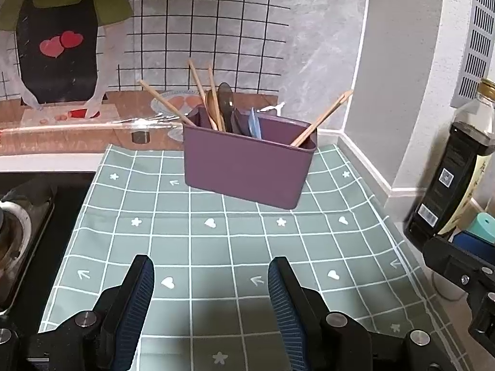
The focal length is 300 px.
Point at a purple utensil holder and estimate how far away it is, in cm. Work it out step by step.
Pixel: (265, 171)
Opposite edges: (184, 139), (308, 169)
Span in pixels = √((308 - 184)² + (169 - 139)²) = 128 px
Real span ≈ 17.9 cm
Depth = focal length · real span / span in pixels = 300 · 17.9 / 128 = 42.0 cm
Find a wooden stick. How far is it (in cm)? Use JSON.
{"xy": [345, 95], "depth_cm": 39.9}
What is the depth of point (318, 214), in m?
0.419
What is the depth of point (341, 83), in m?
0.493
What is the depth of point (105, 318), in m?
0.076
